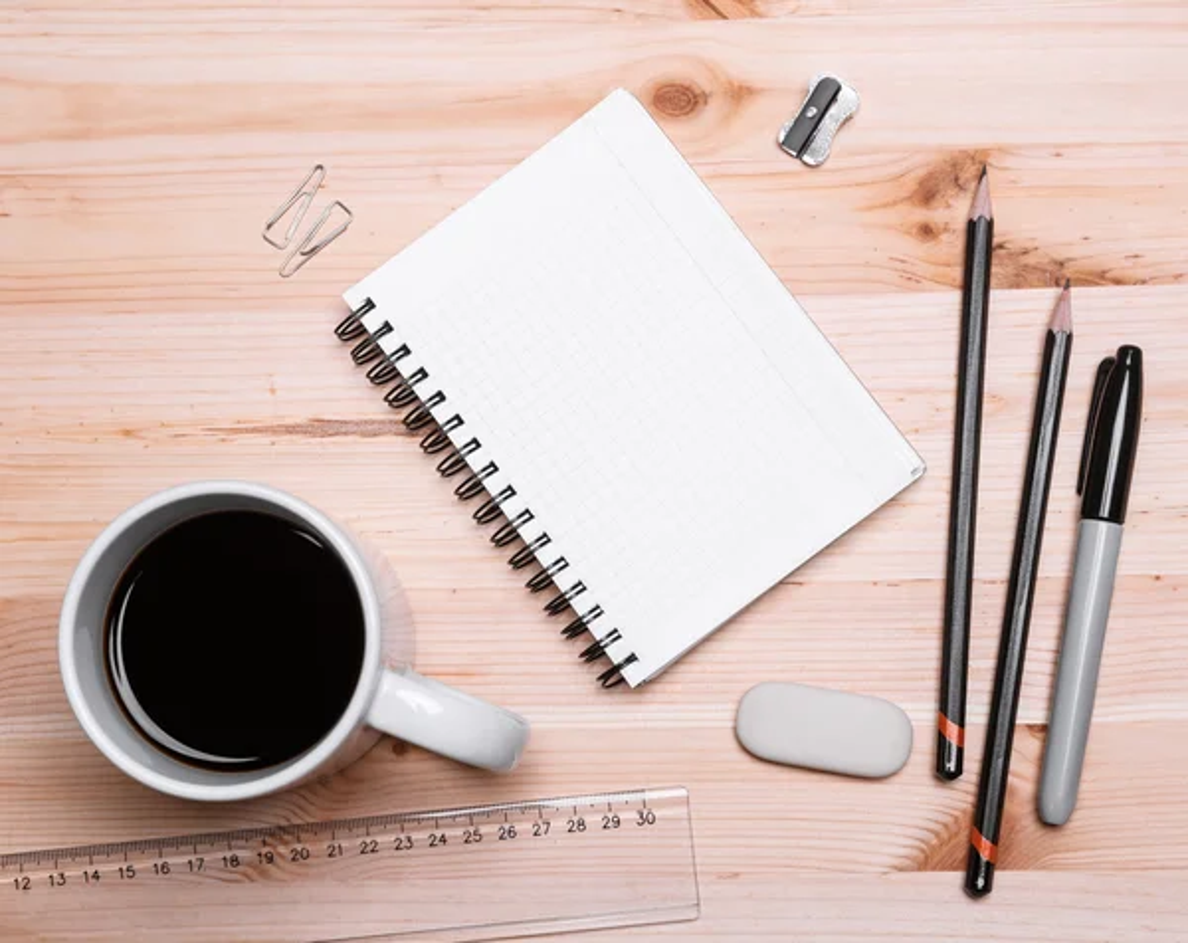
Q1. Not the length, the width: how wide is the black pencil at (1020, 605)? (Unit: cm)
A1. about 0.7 cm

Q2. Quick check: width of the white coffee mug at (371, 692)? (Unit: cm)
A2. about 7.6 cm

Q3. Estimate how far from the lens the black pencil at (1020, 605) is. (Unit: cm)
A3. about 52.3 cm

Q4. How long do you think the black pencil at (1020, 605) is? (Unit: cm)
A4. about 17.5 cm

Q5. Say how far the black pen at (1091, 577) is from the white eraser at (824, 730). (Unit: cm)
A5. about 8.7 cm

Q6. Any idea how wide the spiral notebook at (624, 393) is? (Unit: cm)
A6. about 11.1 cm

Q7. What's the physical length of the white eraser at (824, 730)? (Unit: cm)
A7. about 5.0 cm

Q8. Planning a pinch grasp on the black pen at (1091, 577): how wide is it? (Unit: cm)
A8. about 1.0 cm

